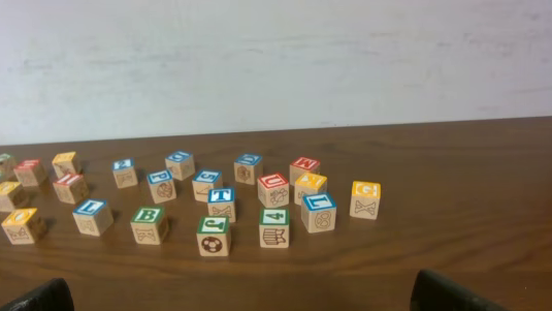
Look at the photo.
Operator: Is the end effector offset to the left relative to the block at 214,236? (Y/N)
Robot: N
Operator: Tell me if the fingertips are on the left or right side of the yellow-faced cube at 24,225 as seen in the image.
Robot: right
